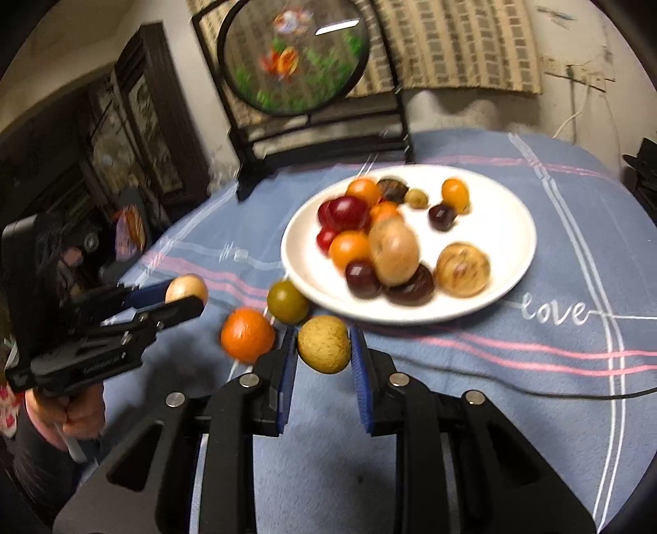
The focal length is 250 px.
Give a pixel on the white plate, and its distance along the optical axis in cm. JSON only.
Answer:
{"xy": [509, 263], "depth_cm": 16.9}

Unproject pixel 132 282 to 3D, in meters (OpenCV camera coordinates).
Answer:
(-0.349, 0.026, 0.360)

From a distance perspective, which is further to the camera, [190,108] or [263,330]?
[190,108]

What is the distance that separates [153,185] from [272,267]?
190.8 centimetres

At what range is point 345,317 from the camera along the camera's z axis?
0.672ft

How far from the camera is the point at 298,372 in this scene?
179 mm

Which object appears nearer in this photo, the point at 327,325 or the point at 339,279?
the point at 327,325

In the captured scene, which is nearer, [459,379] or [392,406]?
[392,406]

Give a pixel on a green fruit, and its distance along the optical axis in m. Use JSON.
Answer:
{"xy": [287, 302], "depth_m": 0.200}

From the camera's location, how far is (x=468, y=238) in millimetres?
223

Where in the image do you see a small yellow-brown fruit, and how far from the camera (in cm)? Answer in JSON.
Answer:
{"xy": [324, 343], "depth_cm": 10.7}

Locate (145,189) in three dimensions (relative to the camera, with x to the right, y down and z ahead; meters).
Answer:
(-1.474, -0.643, 1.619)

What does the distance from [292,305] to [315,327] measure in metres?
0.09

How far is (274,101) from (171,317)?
431 millimetres

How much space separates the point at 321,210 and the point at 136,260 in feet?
6.08

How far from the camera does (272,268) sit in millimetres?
279

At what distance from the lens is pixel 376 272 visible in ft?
0.61

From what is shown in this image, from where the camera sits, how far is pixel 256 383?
7.5cm

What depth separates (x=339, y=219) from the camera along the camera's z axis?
22.1 centimetres

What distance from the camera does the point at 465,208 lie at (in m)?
0.24
